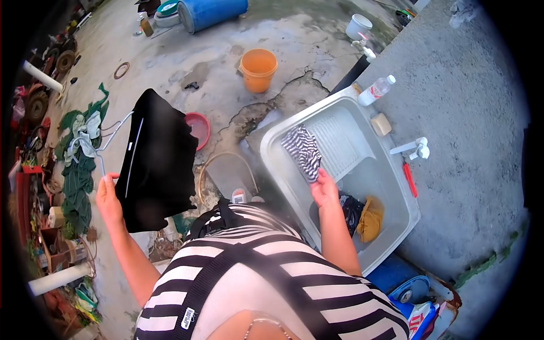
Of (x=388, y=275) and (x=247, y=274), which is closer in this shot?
(x=247, y=274)

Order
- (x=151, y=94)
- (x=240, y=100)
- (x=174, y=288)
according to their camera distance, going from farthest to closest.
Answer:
(x=240, y=100), (x=151, y=94), (x=174, y=288)

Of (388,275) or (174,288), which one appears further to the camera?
(388,275)

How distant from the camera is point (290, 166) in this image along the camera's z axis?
65.7 centimetres

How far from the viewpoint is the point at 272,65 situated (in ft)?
4.519

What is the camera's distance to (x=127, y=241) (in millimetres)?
262

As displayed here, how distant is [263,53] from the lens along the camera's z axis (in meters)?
1.288

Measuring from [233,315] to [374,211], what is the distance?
2.943 ft

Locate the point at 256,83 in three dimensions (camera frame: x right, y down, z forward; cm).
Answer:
(-11.8, -81.1, 153.7)

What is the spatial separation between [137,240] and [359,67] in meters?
2.246

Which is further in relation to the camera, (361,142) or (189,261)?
(361,142)

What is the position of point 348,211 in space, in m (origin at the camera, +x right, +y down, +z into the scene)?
(0.390, 0.213, 0.776)

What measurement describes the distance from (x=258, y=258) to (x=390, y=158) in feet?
2.545

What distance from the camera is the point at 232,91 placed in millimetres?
1673

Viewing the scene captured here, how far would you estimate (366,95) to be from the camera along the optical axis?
1.964ft

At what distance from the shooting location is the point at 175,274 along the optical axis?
17.6 cm

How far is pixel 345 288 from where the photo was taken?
181mm

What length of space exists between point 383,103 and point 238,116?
1365 millimetres

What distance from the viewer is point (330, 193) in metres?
0.501

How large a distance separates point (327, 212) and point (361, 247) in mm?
536

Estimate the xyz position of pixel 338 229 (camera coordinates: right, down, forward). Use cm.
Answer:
(19.3, 17.0, 43.8)

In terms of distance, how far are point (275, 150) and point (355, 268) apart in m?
0.482

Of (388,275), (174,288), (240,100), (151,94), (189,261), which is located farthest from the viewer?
(240,100)
